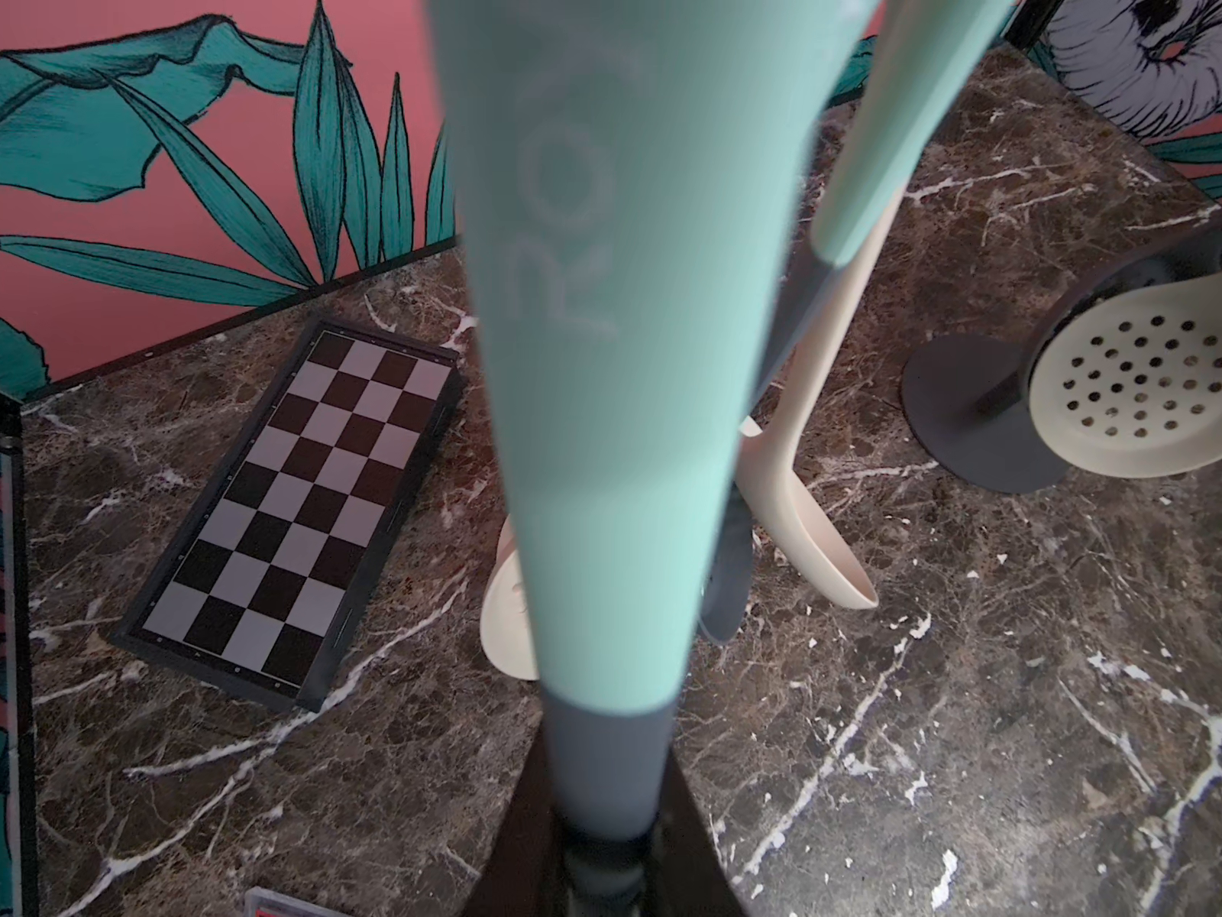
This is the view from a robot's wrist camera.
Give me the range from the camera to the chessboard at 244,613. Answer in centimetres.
around 32.0 cm

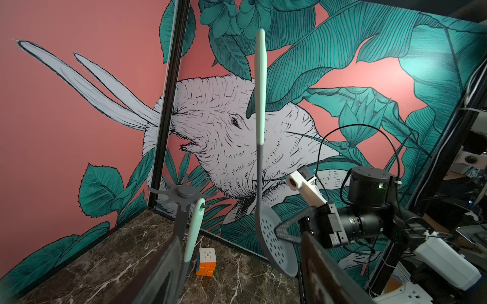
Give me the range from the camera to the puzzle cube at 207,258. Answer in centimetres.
around 58.0 cm

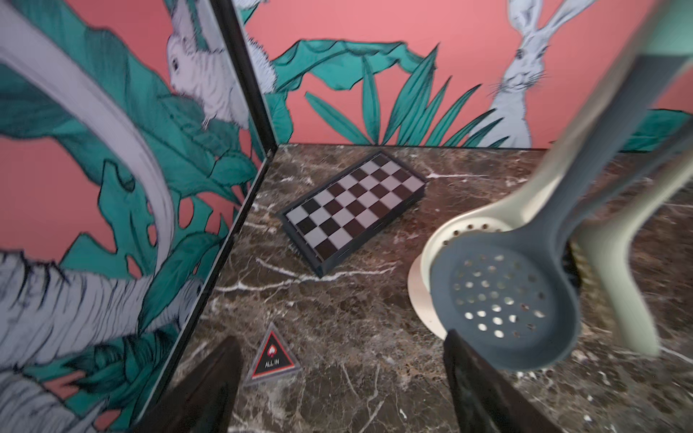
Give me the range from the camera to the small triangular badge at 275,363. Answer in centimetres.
around 30.4 cm

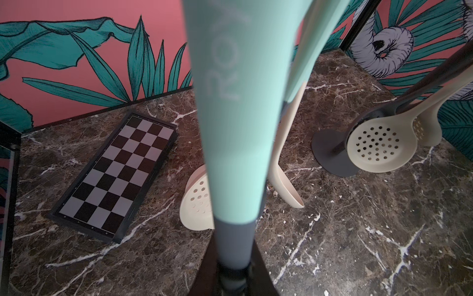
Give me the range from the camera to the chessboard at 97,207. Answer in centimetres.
around 30.5 cm

